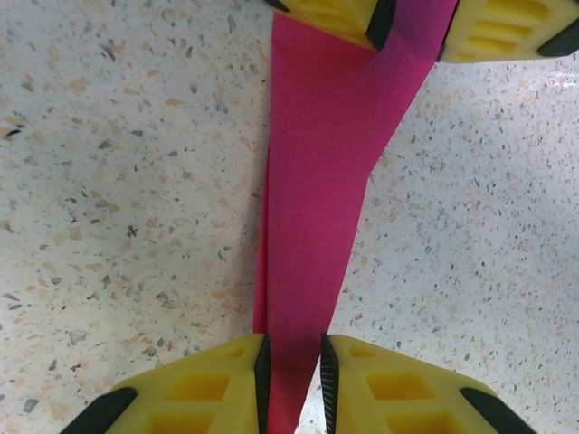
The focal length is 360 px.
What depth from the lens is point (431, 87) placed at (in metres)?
0.13

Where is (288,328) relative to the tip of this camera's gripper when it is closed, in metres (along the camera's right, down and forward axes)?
(-0.002, 0.000, 0.020)

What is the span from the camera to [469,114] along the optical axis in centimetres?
14.4

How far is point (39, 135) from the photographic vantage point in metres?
0.08

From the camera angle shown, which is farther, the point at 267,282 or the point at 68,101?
the point at 267,282

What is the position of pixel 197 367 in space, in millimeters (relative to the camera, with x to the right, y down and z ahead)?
(-19, 30, 71)

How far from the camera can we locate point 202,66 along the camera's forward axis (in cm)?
9.5

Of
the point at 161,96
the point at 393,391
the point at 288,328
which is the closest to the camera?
the point at 393,391

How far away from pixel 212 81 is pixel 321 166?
4.1 centimetres

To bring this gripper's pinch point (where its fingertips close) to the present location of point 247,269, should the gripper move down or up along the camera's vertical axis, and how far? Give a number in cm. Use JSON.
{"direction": "up", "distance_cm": 2.0}

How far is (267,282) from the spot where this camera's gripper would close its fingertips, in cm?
2.4

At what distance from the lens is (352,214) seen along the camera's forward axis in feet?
0.40

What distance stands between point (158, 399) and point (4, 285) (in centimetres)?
5.1

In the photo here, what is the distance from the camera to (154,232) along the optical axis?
9.5cm

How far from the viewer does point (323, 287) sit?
0.393 ft

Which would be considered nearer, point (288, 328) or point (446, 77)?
point (288, 328)

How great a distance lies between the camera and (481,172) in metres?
0.15

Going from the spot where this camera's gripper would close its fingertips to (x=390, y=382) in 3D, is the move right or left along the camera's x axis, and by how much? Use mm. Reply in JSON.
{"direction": "right", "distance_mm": 18}

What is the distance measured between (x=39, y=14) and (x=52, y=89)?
16 mm

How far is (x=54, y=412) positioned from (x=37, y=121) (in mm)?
72

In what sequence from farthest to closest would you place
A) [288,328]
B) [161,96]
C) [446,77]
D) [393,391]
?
[446,77] → [288,328] → [161,96] → [393,391]

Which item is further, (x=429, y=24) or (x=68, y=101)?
(x=429, y=24)

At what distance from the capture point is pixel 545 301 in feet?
0.62

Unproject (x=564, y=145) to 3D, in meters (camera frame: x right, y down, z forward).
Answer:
(0.140, -0.039, 0.180)

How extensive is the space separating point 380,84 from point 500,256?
10.4cm

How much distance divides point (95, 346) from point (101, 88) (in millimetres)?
66

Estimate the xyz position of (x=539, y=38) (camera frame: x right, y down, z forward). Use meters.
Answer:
(0.051, -0.037, 0.072)
